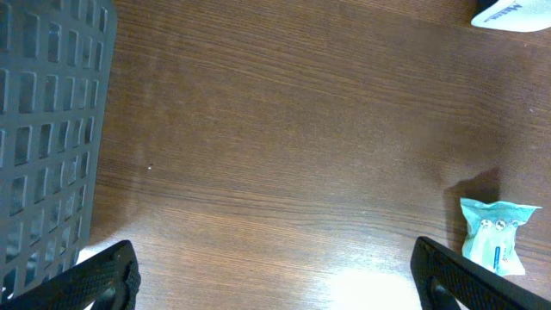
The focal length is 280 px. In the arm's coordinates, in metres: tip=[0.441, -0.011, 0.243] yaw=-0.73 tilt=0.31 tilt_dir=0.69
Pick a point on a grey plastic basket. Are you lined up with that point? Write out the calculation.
Grey plastic basket: pixel (58, 31)
Where the gripper would land: (265, 152)
Gap right in the picture ≈ -0.164 m
Gap up in the picture ≈ 0.110 m
Picture right, in the arm's axes = (cos(yaw), sin(yaw)) = (cos(-0.73), sin(-0.73)) = (0.745, -0.667)
Picture up, in the arm's axes = (-sin(yaw), cos(yaw)) = (0.667, 0.745)
Move = gap right × picture right + gap up × picture up = -0.164 × (0.745, -0.667) + 0.110 × (0.667, 0.745) = (-0.049, 0.191) m
Goal = tip + move = (0.441, -0.011) + (-0.049, 0.191) = (0.392, 0.180) m
Distance to move = √((-0.049)² + 0.191²) = 0.197 m
Lined up (within 0.02 m)? 0.197 ≥ 0.02, so no
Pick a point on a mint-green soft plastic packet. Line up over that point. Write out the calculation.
Mint-green soft plastic packet: pixel (494, 219)
Where the gripper would land: (265, 152)
Gap right in the picture ≈ 0.283 m
Gap up in the picture ≈ -0.077 m
Picture right, in the arm's axes = (cos(yaw), sin(yaw)) = (cos(-0.73), sin(-0.73)) = (0.745, -0.667)
Picture up, in the arm's axes = (-sin(yaw), cos(yaw)) = (0.667, 0.745)
Move = gap right × picture right + gap up × picture up = 0.283 × (0.745, -0.667) + (-0.077) × (0.667, 0.745) = (0.159, -0.246) m
Goal = tip + move = (0.441, -0.011) + (0.159, -0.246) = (0.600, -0.257) m
Distance to move = √(0.159² + (-0.246)²) = 0.293 m
Already lined up (within 0.02 m)? 0.293 ≥ 0.02, so no
